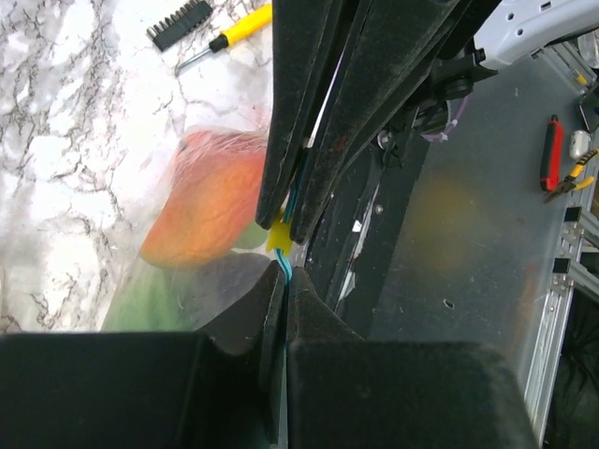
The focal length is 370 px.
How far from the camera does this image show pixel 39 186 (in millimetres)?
329

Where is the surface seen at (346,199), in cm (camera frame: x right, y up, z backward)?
(5.9, 3.9, -48.6)

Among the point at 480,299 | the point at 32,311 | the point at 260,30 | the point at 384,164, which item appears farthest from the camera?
the point at 480,299

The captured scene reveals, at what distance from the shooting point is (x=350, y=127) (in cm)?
9.1

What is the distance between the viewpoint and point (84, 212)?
1.132ft

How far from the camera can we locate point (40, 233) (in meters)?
0.328

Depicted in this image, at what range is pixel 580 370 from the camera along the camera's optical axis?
71.9cm

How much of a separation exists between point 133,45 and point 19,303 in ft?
0.882

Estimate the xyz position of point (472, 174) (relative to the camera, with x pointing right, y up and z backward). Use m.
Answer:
(0.280, 0.090, -0.599)

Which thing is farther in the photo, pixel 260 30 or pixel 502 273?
pixel 502 273

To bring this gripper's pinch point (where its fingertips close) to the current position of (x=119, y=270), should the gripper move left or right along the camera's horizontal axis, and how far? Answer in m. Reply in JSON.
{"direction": "left", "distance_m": 0.173}

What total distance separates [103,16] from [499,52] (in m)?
0.400

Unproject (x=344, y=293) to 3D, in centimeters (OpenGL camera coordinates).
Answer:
(5.6, -8.4, -47.7)

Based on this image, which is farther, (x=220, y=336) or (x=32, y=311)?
(x=32, y=311)

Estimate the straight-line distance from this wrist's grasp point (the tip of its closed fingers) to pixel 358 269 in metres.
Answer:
0.352

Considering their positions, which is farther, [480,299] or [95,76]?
[480,299]

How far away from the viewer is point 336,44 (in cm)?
8.4

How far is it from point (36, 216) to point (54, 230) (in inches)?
0.73

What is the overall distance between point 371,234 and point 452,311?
199 mm

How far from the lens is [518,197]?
65.4 centimetres

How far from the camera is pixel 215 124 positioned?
0.406 metres

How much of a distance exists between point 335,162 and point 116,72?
355 mm

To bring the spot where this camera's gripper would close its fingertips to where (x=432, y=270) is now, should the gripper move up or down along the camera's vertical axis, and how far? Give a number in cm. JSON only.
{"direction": "down", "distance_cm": 4.4}

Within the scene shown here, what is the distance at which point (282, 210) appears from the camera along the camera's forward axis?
114 millimetres

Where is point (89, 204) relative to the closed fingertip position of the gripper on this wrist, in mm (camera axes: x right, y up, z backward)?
(-197, 42, -198)

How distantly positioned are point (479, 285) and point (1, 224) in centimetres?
63.2

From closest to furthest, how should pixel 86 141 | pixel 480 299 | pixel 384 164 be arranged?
pixel 86 141
pixel 384 164
pixel 480 299
